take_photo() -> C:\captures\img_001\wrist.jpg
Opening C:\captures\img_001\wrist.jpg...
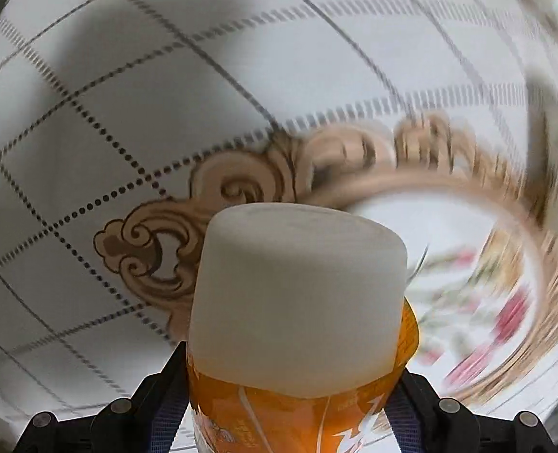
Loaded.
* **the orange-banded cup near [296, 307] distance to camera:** 6.9 cm
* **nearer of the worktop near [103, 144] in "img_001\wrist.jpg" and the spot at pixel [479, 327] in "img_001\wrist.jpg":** the worktop near [103, 144] in "img_001\wrist.jpg"
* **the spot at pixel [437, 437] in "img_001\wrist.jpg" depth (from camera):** 5.5 cm
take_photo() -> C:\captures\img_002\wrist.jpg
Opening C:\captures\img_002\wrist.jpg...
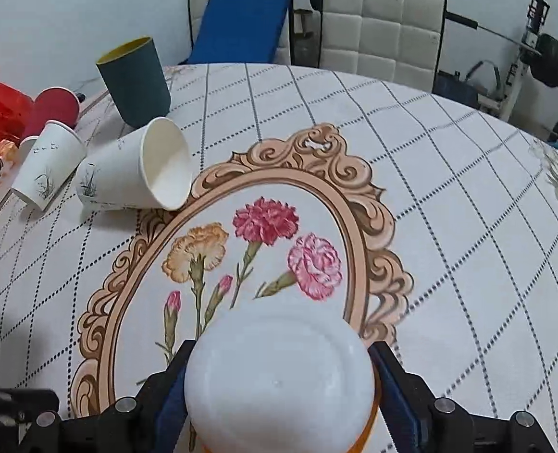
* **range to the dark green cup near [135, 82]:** 26.1 cm
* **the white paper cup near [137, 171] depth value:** 18.8 cm
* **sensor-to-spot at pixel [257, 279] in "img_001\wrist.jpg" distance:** 7.2 cm
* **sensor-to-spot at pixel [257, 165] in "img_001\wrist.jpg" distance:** 11.3 cm
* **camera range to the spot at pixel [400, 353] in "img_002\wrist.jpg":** 15.4 cm
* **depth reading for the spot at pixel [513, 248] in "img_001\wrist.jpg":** 13.8 cm
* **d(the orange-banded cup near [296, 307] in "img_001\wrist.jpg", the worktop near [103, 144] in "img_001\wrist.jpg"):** 10.0 cm
